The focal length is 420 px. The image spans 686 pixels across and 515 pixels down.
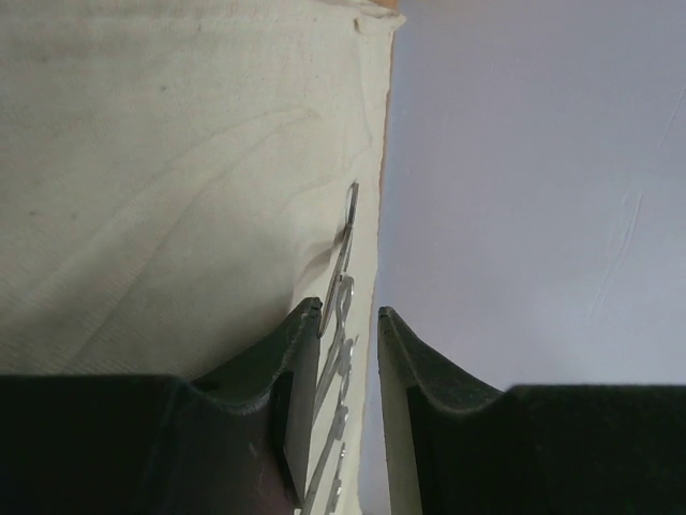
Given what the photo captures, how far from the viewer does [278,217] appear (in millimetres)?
128

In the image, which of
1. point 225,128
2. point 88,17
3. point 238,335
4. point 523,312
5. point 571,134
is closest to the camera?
point 88,17

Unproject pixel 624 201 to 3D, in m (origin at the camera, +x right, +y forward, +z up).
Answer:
(0.256, 0.385, 0.056)

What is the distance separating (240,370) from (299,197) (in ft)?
0.24

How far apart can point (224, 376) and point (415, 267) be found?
39.5 centimetres

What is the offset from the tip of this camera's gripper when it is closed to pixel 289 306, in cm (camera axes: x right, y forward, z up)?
(-2.1, 0.5, 0.2)

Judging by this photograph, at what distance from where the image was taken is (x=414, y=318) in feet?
1.63

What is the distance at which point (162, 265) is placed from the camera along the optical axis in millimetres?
77

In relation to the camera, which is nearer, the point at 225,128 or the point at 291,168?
the point at 225,128

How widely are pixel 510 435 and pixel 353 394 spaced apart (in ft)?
1.16

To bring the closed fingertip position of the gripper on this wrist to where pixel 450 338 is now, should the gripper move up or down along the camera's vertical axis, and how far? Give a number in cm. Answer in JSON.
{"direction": "down", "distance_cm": 7.4}

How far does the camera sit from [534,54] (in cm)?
34.4

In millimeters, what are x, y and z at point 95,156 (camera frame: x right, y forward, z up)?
(-35, 56, 14)

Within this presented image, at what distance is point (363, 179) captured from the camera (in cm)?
25.5

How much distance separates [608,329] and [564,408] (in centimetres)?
50.2

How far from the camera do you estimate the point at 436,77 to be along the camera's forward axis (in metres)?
0.37

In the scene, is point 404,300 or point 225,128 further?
point 404,300

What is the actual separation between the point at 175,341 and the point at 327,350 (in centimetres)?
16.0

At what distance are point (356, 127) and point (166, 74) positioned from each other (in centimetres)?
14.5

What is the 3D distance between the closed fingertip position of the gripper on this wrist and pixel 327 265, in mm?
57

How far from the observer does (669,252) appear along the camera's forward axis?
40.1cm

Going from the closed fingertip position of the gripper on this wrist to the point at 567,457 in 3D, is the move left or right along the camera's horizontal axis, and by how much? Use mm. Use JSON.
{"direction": "right", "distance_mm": 17}

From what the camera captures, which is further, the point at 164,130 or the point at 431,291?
the point at 431,291

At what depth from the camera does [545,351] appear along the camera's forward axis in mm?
485

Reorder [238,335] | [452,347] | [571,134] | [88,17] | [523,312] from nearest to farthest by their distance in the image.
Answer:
[88,17]
[238,335]
[571,134]
[523,312]
[452,347]

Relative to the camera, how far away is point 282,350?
0.10 meters

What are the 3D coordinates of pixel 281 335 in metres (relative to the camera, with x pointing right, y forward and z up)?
(-0.018, 0.108, -0.019)
